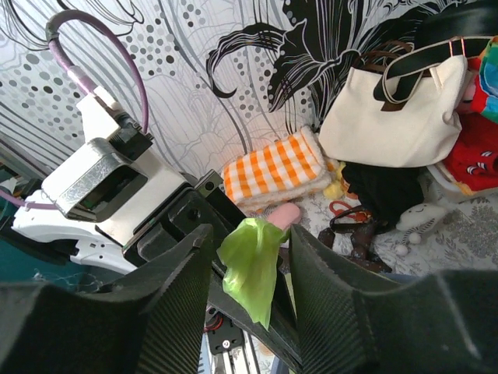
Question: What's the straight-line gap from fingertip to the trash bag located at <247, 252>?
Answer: It measures 12 mm.

